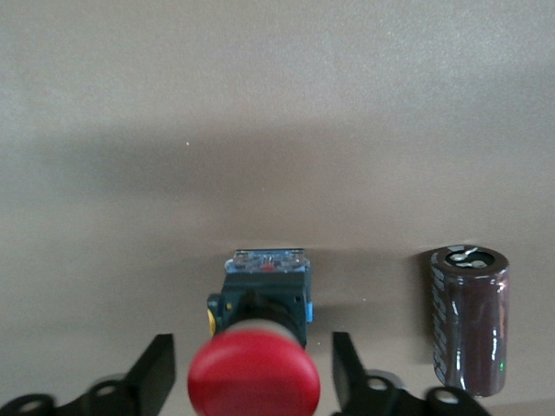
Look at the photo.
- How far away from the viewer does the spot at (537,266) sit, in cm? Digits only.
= 16.7
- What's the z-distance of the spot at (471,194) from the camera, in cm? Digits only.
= 15.9
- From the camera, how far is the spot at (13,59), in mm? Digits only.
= 149
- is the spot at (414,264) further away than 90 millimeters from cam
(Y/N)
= Y.
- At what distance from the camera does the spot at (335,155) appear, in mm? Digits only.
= 156
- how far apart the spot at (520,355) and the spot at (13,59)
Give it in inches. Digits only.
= 10.9
